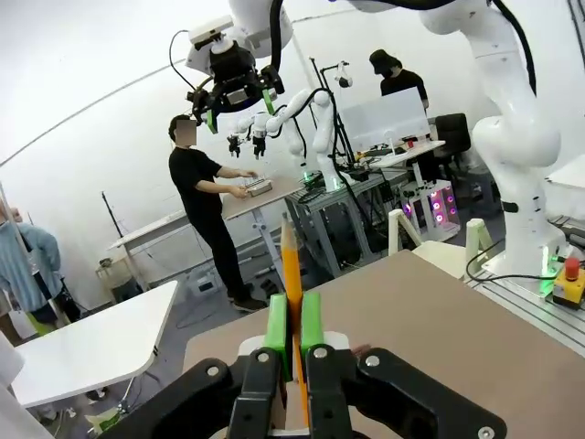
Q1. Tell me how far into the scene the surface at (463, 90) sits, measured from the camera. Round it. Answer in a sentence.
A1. The surface at (463, 90) lies at roughly 3.2 meters from the camera.

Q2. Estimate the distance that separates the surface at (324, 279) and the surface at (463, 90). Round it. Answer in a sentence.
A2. A straight line from the surface at (324, 279) to the surface at (463, 90) would be 2.6 meters long.

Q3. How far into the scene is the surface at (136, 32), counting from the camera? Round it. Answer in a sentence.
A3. As far as I can tell, the surface at (136, 32) is 3.4 meters from the camera.

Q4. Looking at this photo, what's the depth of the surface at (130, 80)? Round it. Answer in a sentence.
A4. The surface at (130, 80) lies at roughly 3.5 meters from the camera.

